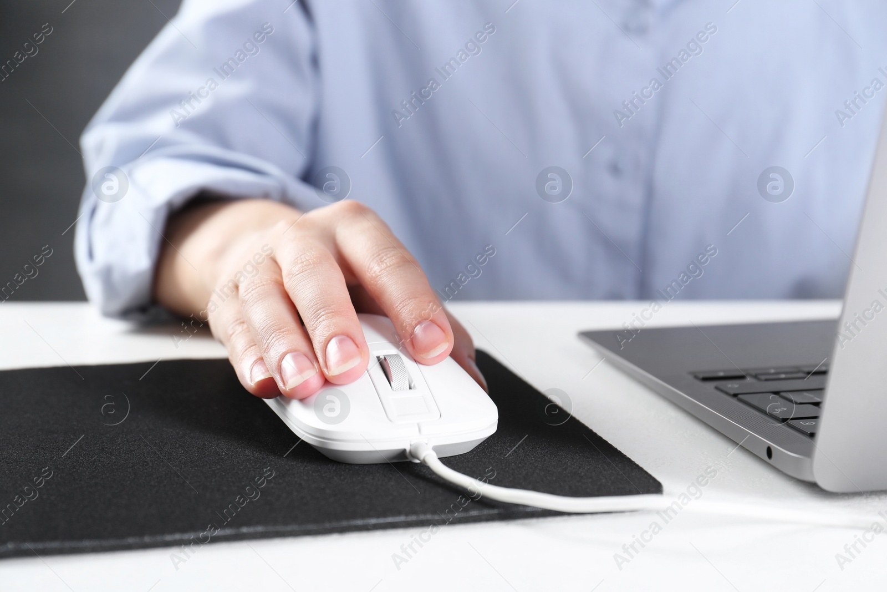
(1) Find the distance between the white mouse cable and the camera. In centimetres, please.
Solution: 23.7 centimetres
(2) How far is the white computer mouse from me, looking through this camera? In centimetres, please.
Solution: 26.4 centimetres
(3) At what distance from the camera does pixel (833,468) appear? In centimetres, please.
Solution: 24.1 centimetres
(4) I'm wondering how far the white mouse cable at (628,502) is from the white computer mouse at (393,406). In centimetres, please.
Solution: 7.0 centimetres
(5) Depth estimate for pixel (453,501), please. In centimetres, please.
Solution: 23.6 centimetres
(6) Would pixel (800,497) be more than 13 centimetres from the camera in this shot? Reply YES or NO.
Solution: YES
